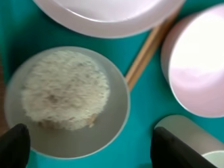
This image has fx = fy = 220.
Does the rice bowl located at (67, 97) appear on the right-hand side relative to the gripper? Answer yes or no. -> No
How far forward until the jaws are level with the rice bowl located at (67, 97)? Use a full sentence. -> Looking down the gripper's axis, the fingertips are behind the rice bowl located at (67, 97) by 13.3 centimetres.
